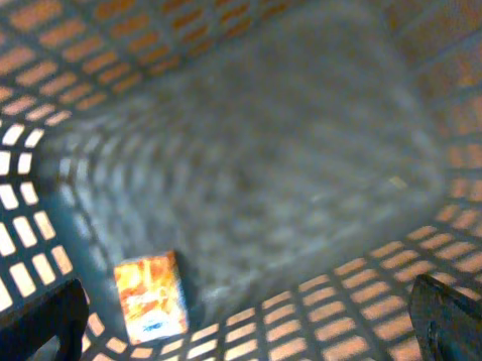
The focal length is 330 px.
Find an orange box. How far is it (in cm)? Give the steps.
Pixel: (147, 280)
Edges: (143, 258), (160, 337)
Size in pixels = sqrt((160 - 143)**2 + (337 - 258)**2) = 81 px
True size ~ 7.4 cm
Distance = focal length * true size / size in pixels = 330 * 7.4 / 81 = 30.1 cm
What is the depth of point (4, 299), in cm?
23.0
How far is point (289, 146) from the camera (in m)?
0.310
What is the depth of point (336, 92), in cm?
30.5
